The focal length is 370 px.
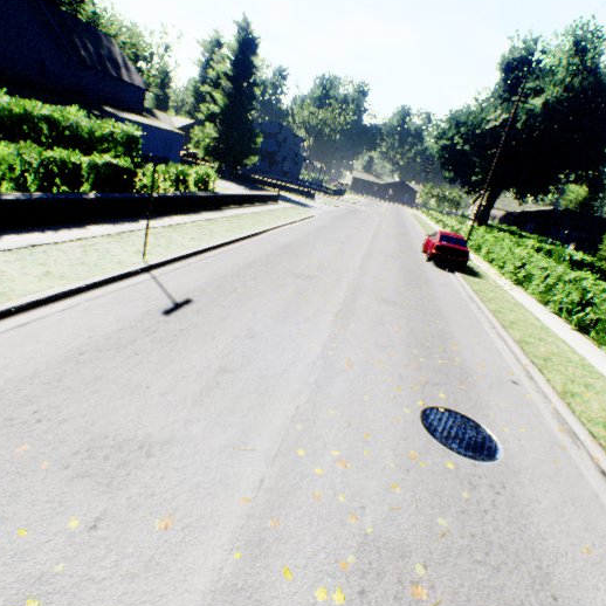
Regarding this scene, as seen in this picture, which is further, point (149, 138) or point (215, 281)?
point (149, 138)

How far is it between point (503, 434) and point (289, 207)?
23.7 m

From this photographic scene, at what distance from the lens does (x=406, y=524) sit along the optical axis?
12.4 ft

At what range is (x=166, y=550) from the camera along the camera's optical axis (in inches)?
119

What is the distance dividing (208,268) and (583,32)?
4294cm

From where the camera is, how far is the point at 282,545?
327 cm

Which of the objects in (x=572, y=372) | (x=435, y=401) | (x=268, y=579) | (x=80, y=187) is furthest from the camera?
(x=80, y=187)

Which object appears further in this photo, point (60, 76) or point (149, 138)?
point (149, 138)

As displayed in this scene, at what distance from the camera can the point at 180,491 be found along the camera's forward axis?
3.52 meters

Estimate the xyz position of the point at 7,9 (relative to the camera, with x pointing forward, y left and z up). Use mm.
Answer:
(24644, 20125, 20017)

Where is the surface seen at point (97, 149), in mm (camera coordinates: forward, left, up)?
(13415, 7467, 5629)

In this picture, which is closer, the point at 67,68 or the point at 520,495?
the point at 520,495

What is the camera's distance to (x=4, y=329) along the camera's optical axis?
520 cm

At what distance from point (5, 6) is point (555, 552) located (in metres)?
38.0

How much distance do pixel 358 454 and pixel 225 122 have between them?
43.0 meters

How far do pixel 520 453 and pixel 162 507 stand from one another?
4.73 meters

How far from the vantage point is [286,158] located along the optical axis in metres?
62.0

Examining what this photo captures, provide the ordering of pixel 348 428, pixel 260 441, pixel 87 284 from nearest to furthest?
pixel 260 441, pixel 348 428, pixel 87 284

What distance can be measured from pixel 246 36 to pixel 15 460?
45.2m

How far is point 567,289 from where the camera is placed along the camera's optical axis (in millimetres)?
13570

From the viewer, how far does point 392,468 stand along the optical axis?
4451 millimetres

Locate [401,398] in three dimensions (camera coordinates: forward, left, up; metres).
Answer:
(5.96, -1.56, -1.48)

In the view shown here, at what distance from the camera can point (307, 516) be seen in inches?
141
